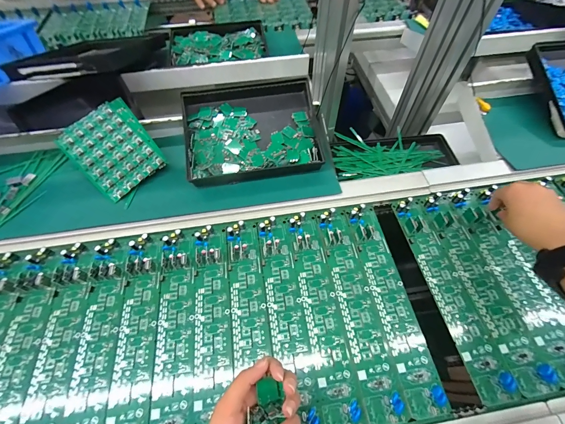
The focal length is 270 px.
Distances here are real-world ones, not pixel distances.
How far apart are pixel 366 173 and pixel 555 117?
1.146 ft

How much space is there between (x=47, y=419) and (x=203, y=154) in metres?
0.387

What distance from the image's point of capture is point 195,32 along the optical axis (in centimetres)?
67.2

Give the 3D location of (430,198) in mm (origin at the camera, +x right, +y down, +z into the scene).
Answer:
(239, -21, 438)

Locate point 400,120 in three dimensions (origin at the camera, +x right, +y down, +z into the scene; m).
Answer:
(0.310, -0.241, 0.713)

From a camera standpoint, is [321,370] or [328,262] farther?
[328,262]

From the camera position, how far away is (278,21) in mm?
776

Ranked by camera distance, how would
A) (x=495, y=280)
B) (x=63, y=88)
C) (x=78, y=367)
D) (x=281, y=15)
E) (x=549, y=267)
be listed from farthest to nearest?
1. (x=281, y=15)
2. (x=63, y=88)
3. (x=495, y=280)
4. (x=78, y=367)
5. (x=549, y=267)

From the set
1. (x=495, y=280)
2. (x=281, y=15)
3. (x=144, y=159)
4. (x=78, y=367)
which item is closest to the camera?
(x=78, y=367)

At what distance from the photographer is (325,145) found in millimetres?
477

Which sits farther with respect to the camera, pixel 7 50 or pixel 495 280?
pixel 7 50

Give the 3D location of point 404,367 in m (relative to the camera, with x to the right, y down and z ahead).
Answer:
(0.147, 0.187, 0.327)

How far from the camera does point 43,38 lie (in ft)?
2.379

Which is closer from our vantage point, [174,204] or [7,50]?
[174,204]

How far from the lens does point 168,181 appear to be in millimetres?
455

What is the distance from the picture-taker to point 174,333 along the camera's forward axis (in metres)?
0.349

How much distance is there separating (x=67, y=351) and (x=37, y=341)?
0.045 meters

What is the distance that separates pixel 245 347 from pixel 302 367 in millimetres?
74

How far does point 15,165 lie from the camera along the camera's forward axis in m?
0.488

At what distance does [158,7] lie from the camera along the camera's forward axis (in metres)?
0.867

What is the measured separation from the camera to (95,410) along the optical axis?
0.307m

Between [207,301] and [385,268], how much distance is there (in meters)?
0.254

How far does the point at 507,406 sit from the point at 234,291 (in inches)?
13.51
